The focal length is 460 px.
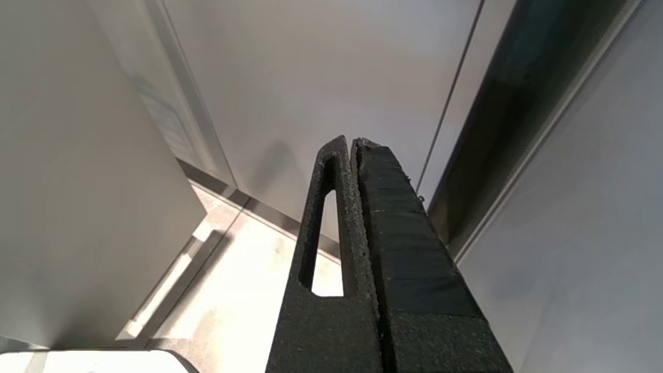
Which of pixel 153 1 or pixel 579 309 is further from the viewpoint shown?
pixel 153 1

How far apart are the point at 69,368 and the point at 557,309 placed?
0.567 meters

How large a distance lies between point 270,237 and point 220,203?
12.7 cm

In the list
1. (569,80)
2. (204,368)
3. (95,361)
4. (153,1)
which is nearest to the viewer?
(569,80)

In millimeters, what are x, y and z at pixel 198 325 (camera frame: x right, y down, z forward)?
(-237, 246, 813)

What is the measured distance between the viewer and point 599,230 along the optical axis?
0.273 m

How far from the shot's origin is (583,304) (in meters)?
0.349

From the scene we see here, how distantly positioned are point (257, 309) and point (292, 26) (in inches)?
22.44

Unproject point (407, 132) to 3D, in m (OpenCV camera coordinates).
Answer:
(0.070, -0.051, 0.433)

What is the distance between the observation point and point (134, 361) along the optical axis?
0.589 m

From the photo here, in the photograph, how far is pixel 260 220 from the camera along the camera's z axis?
899 millimetres

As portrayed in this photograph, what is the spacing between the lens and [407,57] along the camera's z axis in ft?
1.163

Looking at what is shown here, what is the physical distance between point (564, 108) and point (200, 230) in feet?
2.553

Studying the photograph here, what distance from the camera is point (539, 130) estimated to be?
0.241 metres

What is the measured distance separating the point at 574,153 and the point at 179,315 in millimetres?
749

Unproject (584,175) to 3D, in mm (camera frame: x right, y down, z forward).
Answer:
(132, -6, 244)

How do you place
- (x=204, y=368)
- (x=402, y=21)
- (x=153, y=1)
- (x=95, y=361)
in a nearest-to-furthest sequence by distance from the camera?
(x=402, y=21) < (x=153, y=1) < (x=95, y=361) < (x=204, y=368)

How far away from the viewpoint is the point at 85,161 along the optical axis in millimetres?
512

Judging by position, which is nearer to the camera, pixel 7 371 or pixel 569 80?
pixel 569 80

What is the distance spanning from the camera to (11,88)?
0.385 m

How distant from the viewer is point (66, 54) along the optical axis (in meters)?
0.421

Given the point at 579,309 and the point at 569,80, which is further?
the point at 579,309

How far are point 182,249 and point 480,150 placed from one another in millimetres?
640
